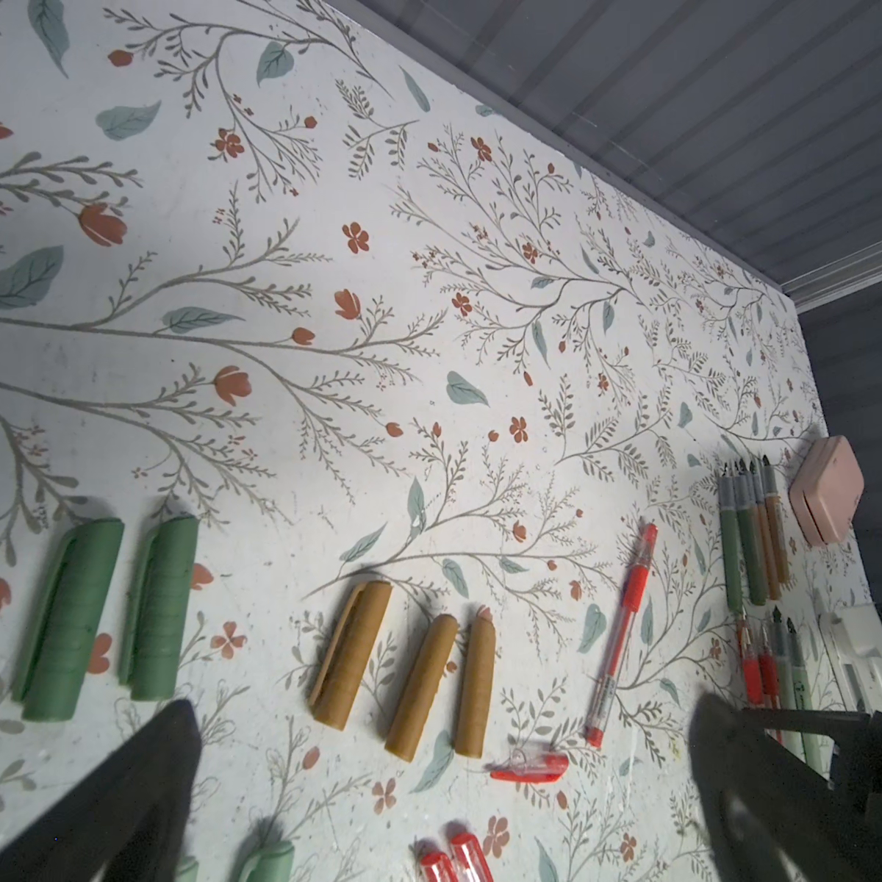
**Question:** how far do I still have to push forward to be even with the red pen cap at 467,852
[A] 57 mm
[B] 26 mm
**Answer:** [A] 57 mm

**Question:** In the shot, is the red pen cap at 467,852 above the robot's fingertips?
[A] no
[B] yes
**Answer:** [A] no

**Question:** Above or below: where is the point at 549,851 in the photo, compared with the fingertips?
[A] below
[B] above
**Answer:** [A] below

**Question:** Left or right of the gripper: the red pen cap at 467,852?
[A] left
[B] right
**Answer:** [B] right

